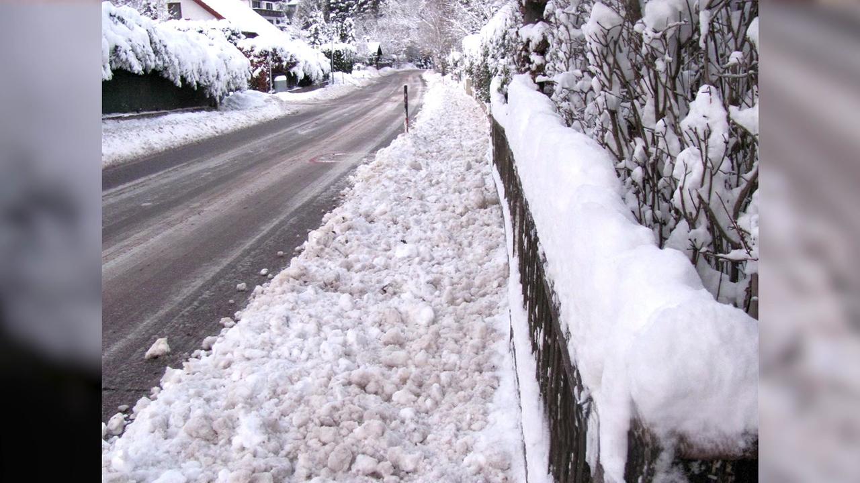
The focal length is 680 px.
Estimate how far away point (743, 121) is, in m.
1.347
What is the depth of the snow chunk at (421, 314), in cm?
466.8
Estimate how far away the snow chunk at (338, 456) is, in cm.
311.1
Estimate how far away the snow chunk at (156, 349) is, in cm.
432.4
